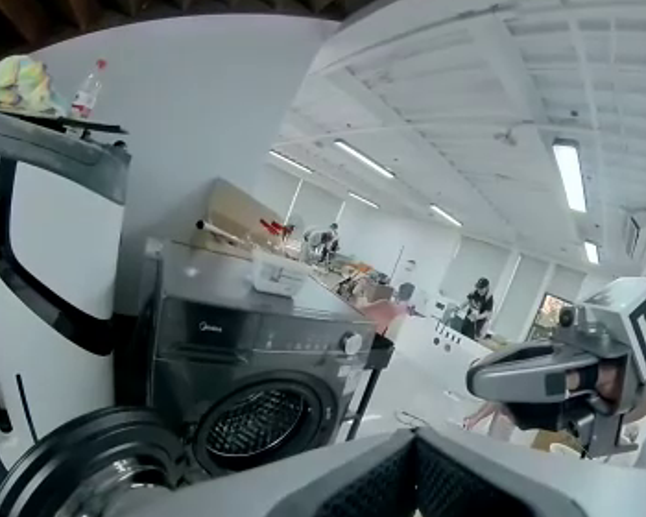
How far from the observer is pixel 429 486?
77 mm

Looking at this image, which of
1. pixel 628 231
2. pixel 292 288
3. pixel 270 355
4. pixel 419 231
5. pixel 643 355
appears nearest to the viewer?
pixel 643 355

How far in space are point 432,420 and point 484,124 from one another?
2.856m

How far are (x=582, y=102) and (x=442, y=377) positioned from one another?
3285 mm

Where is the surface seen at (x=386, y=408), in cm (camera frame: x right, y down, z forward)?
(53.0, 139.0, 229.9)

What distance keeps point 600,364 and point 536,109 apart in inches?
88.23

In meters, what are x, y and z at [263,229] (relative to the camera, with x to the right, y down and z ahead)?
(-0.297, -0.141, 1.428)

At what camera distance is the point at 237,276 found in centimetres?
83.4

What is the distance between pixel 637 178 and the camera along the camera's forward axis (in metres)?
1.413

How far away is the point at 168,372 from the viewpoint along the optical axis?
0.554m

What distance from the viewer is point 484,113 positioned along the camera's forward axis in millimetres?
2108

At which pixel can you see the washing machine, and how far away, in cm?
(266, 364), 65.4 cm

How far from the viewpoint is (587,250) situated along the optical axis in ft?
9.337

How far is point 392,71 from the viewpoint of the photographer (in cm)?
225.9

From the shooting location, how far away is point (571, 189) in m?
1.754

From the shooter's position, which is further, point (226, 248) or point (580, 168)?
point (580, 168)

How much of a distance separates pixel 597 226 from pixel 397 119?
2.975 meters

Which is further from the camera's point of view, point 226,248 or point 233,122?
point 233,122
